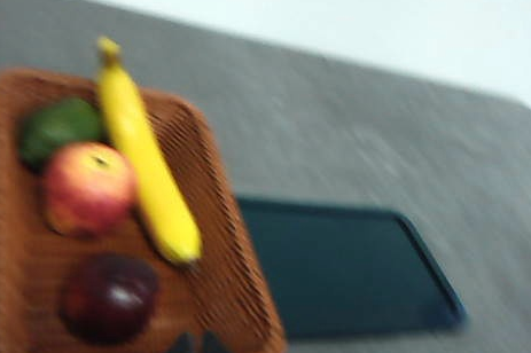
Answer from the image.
To get the red-yellow apple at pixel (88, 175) farther from the gripper, should someone slide it left or right in the camera image?
Answer:
left
Would shifting the red-yellow apple to the right, in the camera's view, reduce its clearance from the yellow banana?
Answer:
yes
With the camera held level facing south, which way from centre lies the yellow banana, east or west?
Answer:
east
